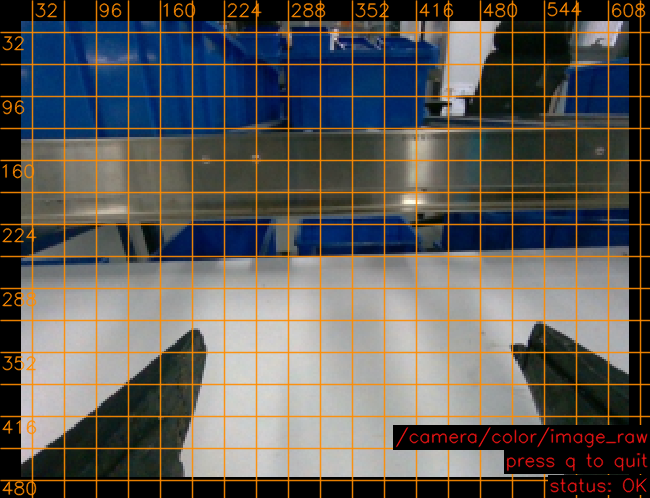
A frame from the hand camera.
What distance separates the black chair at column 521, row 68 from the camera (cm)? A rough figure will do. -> About 181 centimeters.
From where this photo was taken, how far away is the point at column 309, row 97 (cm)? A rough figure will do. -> About 88 centimeters.
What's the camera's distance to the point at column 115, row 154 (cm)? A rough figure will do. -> About 42 centimeters.
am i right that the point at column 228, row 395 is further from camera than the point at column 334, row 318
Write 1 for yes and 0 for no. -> 0
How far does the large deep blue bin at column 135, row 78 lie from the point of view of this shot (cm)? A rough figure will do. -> About 41 centimeters.
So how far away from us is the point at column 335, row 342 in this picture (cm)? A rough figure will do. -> About 40 centimeters.
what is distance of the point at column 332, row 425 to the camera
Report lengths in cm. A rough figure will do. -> About 31 centimeters.
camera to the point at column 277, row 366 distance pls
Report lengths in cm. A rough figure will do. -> About 37 centimeters.
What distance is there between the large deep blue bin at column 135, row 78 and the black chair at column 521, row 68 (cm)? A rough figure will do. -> About 192 centimeters.
